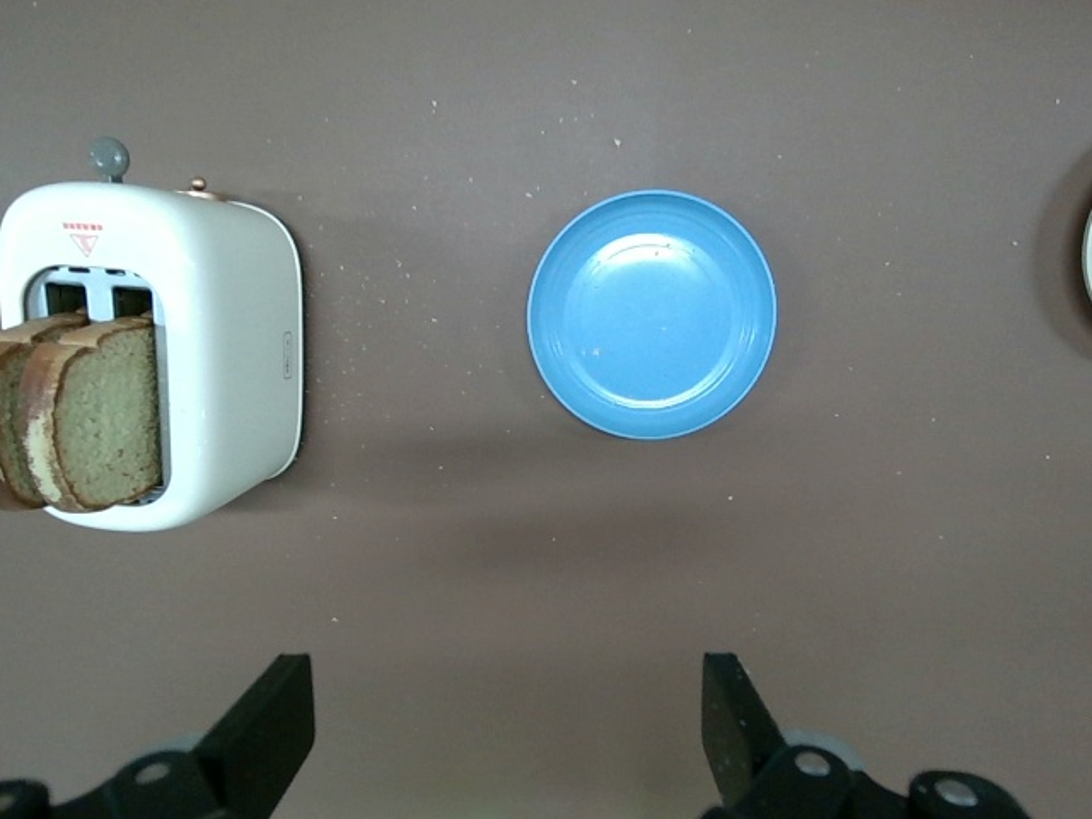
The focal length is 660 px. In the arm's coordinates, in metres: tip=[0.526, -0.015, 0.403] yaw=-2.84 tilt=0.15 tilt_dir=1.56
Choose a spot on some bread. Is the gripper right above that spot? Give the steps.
Bread: at (89, 413)
Where the gripper would land: (560, 384)
Gap right in the picture ≈ -0.256 m
Gap up in the picture ≈ 0.021 m (measured in the arm's xy plane; from this camera angle, the point appears below the landing spot)
Picture right, in the arm's axes = (cos(yaw), sin(yaw)) = (cos(-2.84), sin(-2.84)) = (-0.955, -0.297)
Picture up, in the arm's axes = (-sin(yaw), cos(yaw)) = (0.297, -0.955)
Move = gap right × picture right + gap up × picture up = -0.256 × (-0.955, -0.297) + 0.021 × (0.297, -0.955) = (0.251, 0.056) m
Goal = tip + move = (0.526, -0.015) + (0.251, 0.056) = (0.777, 0.041) m
Length of the move = √(0.251² + 0.056²) = 0.257 m
Lined up (within 0.02 m)? 0.257 ≥ 0.02, so no
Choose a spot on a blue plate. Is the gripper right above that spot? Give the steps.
Blue plate: at (654, 299)
Where the gripper would land: (560, 384)
Gap right in the picture ≈ 0.078 m
Gap up in the picture ≈ 0.068 m
Picture right, in the arm's axes = (cos(yaw), sin(yaw)) = (cos(-2.84), sin(-2.84)) = (-0.955, -0.297)
Picture up, in the arm's axes = (-sin(yaw), cos(yaw)) = (0.297, -0.955)
Move = gap right × picture right + gap up × picture up = 0.078 × (-0.955, -0.297) + 0.068 × (0.297, -0.955) = (-0.054, -0.088) m
Goal = tip + move = (0.526, -0.015) + (-0.054, -0.088) = (0.472, -0.103) m
Length of the move = √((-0.054)² + (-0.088)²) = 0.103 m
Lined up (within 0.02 m)? 0.103 ≥ 0.02, so no
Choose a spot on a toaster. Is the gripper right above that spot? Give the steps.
Toaster: at (198, 260)
Where the gripper would land: (560, 384)
Gap right in the picture ≈ -0.218 m
Gap up in the picture ≈ 0.104 m
Picture right, in the arm's axes = (cos(yaw), sin(yaw)) = (cos(-2.84), sin(-2.84)) = (-0.955, -0.297)
Picture up, in the arm's axes = (-sin(yaw), cos(yaw)) = (0.297, -0.955)
Move = gap right × picture right + gap up × picture up = -0.218 × (-0.955, -0.297) + 0.104 × (0.297, -0.955) = (0.239, -0.035) m
Goal = tip + move = (0.526, -0.015) + (0.239, -0.035) = (0.765, -0.050) m
Length of the move = √(0.239² + (-0.035)²) = 0.242 m
Lined up (within 0.02 m)? 0.242 ≥ 0.02, so no
